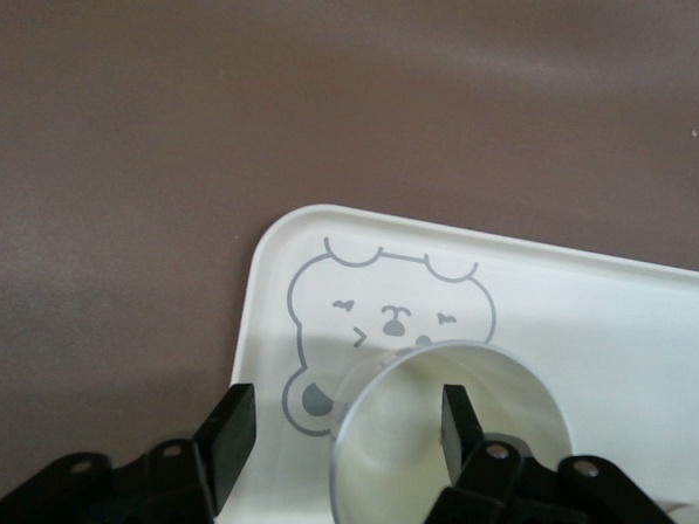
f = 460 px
**Question:** How far ahead of your fingertips is the tray at pixel x=636, y=345, counting only the way the gripper faces?
**Answer:** 79mm.

**Question:** What's the lateral misalignment of the cup at pixel x=389, y=471 relative to the jaws?
**Answer:** Right 16mm.

**Question:** Is the tray at pixel x=636, y=345 to the gripper's left or to its right?
**Answer:** Right.

**Question:** Estimate how far from the lens the cup at pixel x=389, y=471 is.
**Answer:** 202mm.

**Question:** In the camera on the hand, the cup at pixel x=389, y=471 is how much up or down from the gripper center line?
**Answer:** Down 41mm.

**Question:** Tell me the up/down offset of the tray at pixel x=636, y=345 relative to the end effector's line of sight in the wrist image.
**Answer:** Up 3mm.

